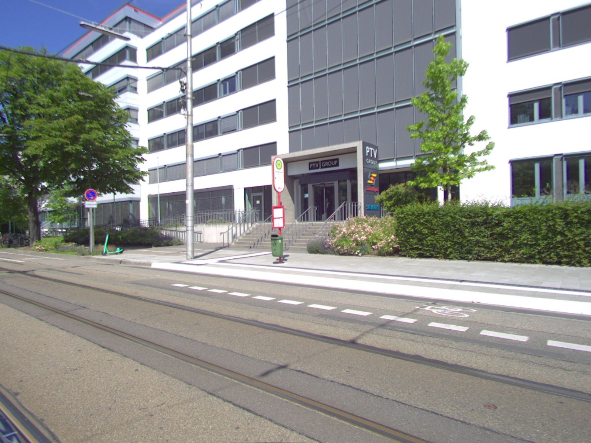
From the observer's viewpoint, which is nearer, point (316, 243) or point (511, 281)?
point (511, 281)

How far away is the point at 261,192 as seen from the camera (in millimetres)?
31152

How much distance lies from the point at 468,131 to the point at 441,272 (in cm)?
621

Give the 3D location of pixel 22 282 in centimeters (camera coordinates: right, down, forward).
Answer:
(-756, 166, 976)

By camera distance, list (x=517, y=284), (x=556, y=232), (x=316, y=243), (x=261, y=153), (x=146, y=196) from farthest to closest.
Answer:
1. (x=146, y=196)
2. (x=261, y=153)
3. (x=316, y=243)
4. (x=556, y=232)
5. (x=517, y=284)

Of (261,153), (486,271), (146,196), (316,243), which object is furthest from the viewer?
(146,196)

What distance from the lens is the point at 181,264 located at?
43.7 feet

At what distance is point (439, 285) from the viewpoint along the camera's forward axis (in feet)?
26.4

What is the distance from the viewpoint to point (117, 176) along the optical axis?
19530mm

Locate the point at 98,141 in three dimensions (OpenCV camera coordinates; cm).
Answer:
(-1035, -409, 1874)

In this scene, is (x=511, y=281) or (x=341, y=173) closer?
(x=511, y=281)

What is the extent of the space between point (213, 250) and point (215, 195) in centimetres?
1184

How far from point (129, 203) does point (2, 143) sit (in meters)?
12.2

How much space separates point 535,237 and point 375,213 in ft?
34.0

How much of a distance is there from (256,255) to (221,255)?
6.50 feet

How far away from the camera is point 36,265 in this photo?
14978mm

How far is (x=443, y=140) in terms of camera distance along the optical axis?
545 inches

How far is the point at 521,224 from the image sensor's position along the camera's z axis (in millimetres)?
11145

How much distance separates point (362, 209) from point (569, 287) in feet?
42.0

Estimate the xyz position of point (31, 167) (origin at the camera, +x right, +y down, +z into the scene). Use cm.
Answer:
(-1736, -344, 2319)

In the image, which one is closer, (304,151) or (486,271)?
(486,271)

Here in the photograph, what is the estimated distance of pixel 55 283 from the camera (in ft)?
30.8

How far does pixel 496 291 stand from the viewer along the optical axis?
7.18 m
